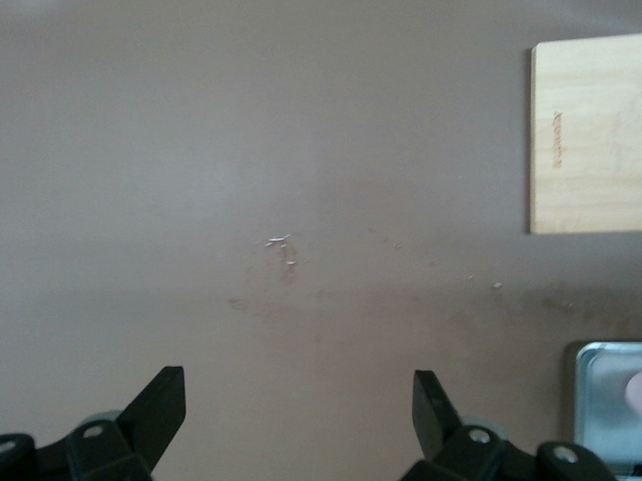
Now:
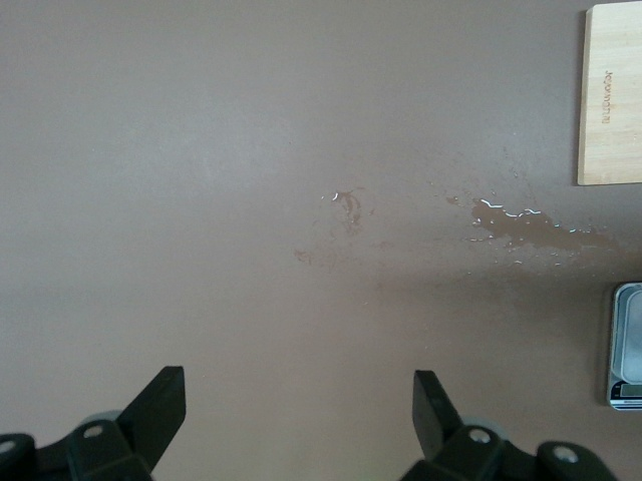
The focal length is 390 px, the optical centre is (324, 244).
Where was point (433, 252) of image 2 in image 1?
[374, 303]
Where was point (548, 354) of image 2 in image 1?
[504, 418]
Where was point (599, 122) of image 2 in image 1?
[550, 166]
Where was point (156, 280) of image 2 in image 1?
[89, 324]
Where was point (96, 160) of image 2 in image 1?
[31, 202]
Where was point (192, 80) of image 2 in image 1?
[125, 122]
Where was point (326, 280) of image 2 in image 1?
[261, 329]
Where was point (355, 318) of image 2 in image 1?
[292, 371]
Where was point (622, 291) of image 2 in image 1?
[584, 352]
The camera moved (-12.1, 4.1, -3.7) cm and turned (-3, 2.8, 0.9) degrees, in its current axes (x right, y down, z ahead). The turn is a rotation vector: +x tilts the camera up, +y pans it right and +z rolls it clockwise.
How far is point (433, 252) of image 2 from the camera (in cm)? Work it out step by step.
Same point in image 1: (374, 303)
Lens distortion: small
Corrected for the turn = (374, 303) rotated by (3, -2.8, -0.9) degrees = (355, 281)
Parallax in x = 355 - 433 = -78 px
Pixels from centre = 355 - 324 = 31 px
Depth = (focal length * move right - pixels from centre * move ahead) / parallax = (390 * (-12.1) - 31 * (-3.7)) / (-78) = (-4719 - (-114.7)) / (-78) = -4604.3 / (-78) = 59.0 cm
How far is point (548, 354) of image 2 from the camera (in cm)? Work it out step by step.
Same point in image 1: (504, 418)
Lens distortion: small
Corrected for the turn = (504, 418) rotated by (3, -2.8, -0.9) degrees = (480, 388)
Parallax in x = 480 - 548 = -68 px
Pixels from centre = 480 - 324 = 156 px
Depth = (focal length * move right - pixels from centre * move ahead) / parallax = (390 * (-12.1) - 156 * (-3.7)) / (-68) = (-4719 - (-577.2)) / (-68) = -4141.8 / (-68) = 60.9 cm
